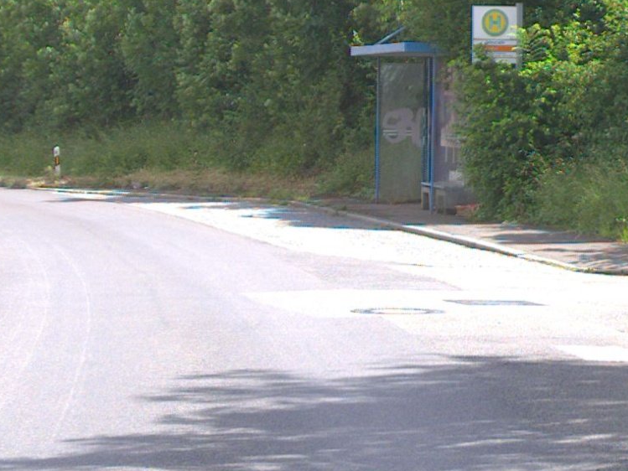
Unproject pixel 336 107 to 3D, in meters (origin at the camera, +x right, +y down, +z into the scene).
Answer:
(0.48, -2.70, 61.24)

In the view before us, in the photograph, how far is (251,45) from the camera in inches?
2794

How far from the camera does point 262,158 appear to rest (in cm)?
6786

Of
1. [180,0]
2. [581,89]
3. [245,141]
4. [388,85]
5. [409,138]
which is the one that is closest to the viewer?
[581,89]

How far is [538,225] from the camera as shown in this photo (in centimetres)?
4222

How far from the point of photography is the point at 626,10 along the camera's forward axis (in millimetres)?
46177

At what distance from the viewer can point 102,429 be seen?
1438 cm

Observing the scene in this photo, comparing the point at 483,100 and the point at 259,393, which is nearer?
the point at 259,393

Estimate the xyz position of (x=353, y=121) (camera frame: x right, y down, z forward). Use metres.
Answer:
(0.83, -2.42, 61.40)

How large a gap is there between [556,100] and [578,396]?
96.6ft

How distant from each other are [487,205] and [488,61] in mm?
2438

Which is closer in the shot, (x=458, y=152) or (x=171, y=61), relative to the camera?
(x=458, y=152)

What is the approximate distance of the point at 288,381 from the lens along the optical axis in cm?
1691

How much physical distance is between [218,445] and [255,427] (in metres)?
0.90

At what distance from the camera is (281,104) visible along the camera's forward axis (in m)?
67.7

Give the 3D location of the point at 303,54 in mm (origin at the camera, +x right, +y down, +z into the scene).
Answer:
(-239, -3897, 62155)

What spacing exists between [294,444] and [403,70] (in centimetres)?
3896

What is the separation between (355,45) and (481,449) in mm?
48774

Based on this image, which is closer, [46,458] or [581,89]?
[46,458]

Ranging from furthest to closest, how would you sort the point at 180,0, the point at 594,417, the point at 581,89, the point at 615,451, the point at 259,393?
the point at 180,0 → the point at 581,89 → the point at 259,393 → the point at 594,417 → the point at 615,451

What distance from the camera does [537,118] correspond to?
146ft

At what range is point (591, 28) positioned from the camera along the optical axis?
149 ft

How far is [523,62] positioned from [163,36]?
33.4 meters
